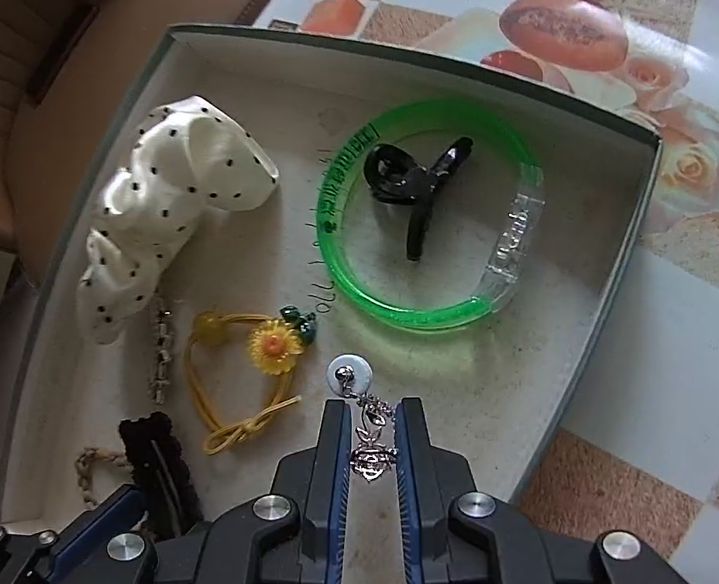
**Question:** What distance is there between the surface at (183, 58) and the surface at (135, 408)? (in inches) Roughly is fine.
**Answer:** 6 in

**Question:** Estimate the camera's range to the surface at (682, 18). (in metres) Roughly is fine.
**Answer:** 0.14 m

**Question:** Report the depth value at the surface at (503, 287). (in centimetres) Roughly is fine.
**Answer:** 13 cm

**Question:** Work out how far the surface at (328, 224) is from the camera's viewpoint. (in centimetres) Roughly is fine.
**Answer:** 16 cm

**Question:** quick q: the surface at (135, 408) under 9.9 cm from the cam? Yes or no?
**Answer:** no

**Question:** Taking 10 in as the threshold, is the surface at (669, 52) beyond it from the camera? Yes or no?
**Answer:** no

